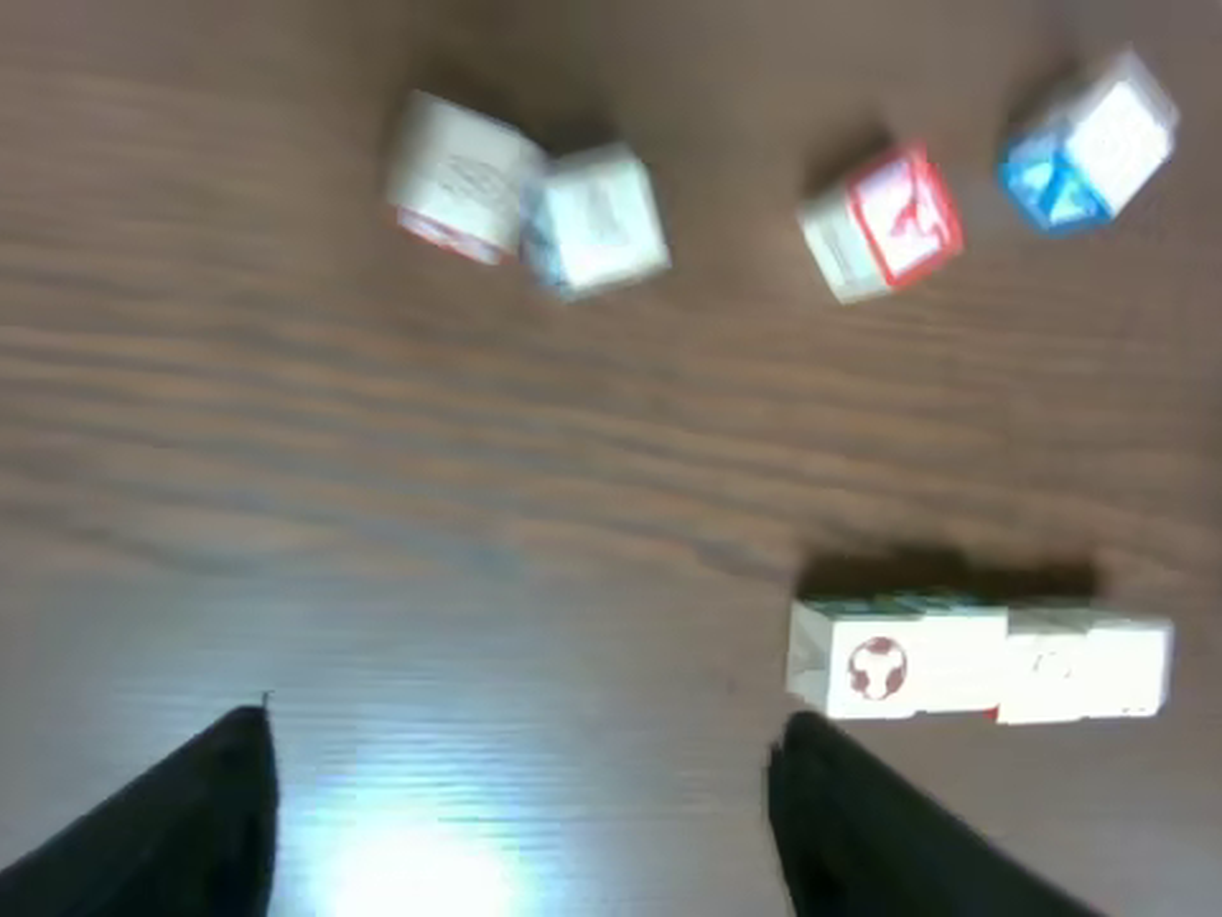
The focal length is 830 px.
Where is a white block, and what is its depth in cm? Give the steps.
Pixel: (472, 164)
Edge pixels: (399, 157), (525, 204)
Size in pixels = sqrt((525 - 399)^2 + (204 - 157)^2) = 134 px
Physical size ≈ 3.7 cm
Distance = focal length * physical size / size in pixels = 830 * 3.7 / 134 = 22.9 cm
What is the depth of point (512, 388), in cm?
26.0
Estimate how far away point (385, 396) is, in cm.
25.4
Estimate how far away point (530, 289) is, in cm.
25.9
